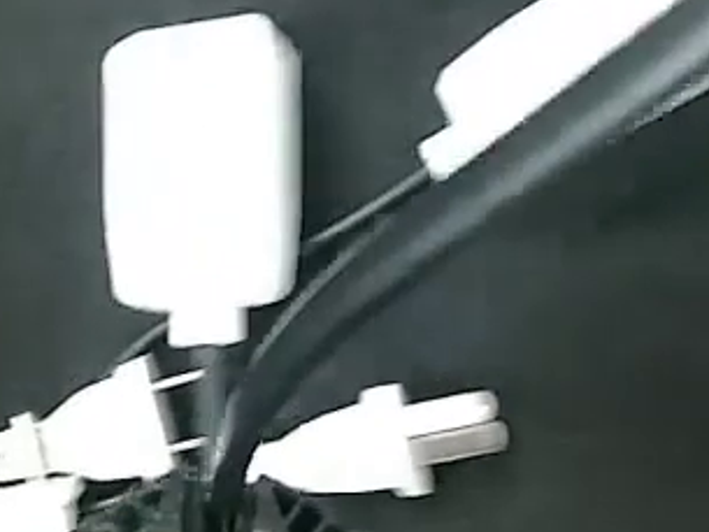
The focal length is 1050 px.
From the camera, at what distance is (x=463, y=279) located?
201 millimetres

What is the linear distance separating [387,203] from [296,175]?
1.8 centimetres

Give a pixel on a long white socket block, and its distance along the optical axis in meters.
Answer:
(603, 22), 0.180 meters

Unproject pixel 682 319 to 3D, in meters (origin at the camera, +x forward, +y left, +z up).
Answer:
(0.195, -0.059, -0.010)

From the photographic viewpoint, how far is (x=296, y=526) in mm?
121

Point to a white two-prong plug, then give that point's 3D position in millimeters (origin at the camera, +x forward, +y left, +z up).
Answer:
[384, 447], at (186, -5, -32)

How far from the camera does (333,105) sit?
0.677ft

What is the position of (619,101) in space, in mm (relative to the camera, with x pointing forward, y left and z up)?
(88, -21, 13)

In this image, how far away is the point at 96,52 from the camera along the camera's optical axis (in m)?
0.213

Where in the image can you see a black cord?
(338, 300)

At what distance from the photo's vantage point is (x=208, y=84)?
187 millimetres

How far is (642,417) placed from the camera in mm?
195

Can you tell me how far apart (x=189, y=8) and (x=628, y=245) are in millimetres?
96

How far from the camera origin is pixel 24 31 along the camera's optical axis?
0.707 feet

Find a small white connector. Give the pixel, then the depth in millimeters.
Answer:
(33, 475), 198 millimeters

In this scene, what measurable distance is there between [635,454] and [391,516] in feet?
0.152

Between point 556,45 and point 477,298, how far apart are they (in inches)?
1.86

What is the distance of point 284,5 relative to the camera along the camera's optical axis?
209 mm
